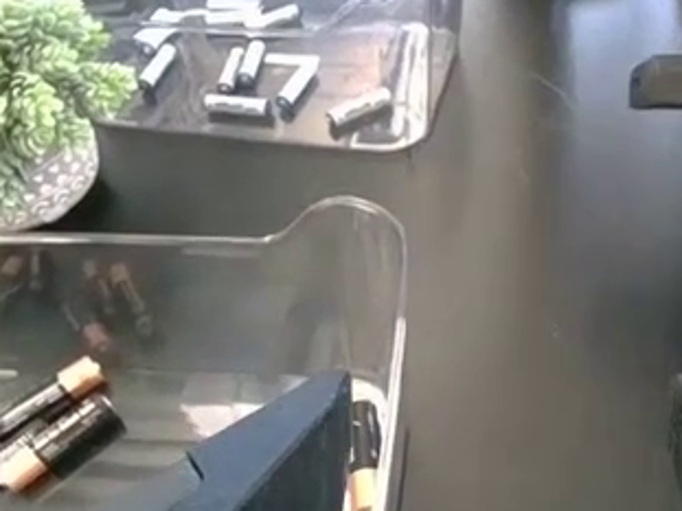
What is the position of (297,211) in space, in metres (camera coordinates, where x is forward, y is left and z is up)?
(0.416, 0.023, 0.025)

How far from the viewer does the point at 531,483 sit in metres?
0.280

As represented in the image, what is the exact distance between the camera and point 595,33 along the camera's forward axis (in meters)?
0.496

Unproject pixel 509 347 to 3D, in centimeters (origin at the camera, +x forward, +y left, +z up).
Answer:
(32.7, -8.0, -4.3)

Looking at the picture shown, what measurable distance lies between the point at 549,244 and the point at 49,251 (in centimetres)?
23.9

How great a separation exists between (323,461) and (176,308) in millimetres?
262

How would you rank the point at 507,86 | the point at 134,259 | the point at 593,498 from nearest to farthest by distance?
the point at 593,498, the point at 134,259, the point at 507,86

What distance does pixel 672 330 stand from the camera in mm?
318

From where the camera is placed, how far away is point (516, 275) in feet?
1.170

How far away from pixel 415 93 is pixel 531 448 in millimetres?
264

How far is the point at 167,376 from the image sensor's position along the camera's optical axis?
348 millimetres

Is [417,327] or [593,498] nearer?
[593,498]

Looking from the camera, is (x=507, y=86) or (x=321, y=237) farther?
(x=507, y=86)

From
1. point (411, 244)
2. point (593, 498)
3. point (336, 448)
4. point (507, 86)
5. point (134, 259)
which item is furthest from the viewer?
point (507, 86)

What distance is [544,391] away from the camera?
0.308 meters

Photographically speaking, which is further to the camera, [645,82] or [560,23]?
[560,23]

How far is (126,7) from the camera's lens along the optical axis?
602mm

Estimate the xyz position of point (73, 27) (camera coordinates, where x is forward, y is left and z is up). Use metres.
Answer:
(0.400, 0.137, 0.119)

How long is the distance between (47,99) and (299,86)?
17.5 cm

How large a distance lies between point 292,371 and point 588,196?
19.1cm

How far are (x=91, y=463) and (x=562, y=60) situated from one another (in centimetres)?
37.8

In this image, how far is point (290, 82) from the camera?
1.638 feet

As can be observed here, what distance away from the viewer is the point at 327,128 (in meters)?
0.461
